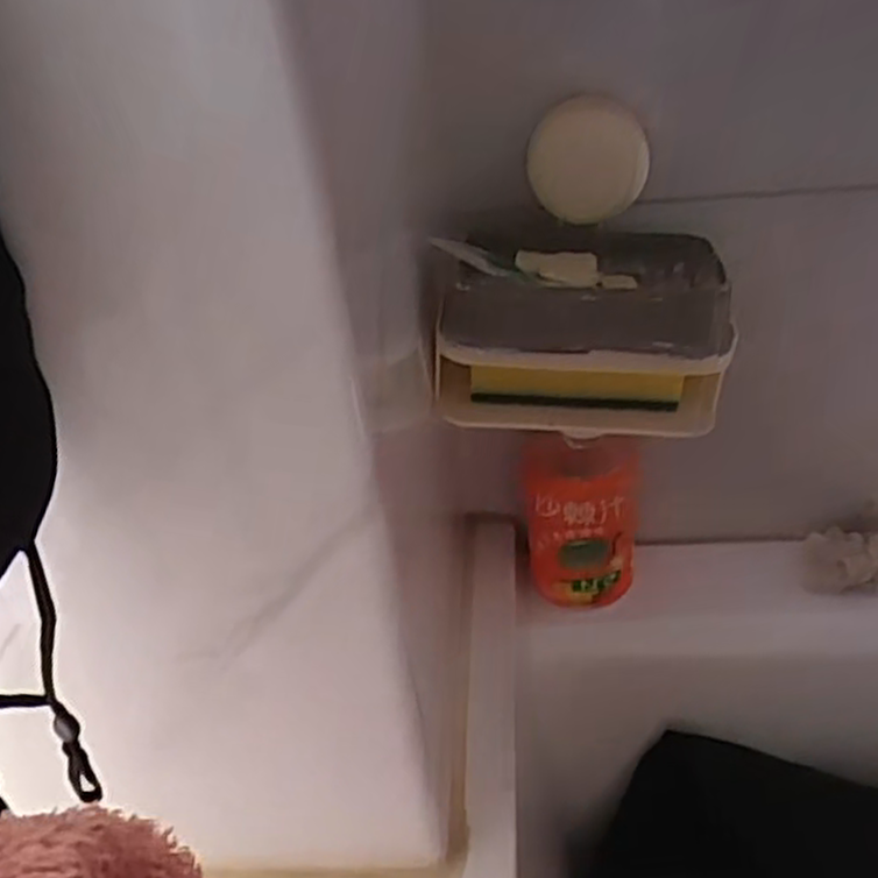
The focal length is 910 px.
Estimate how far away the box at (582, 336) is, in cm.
43.1
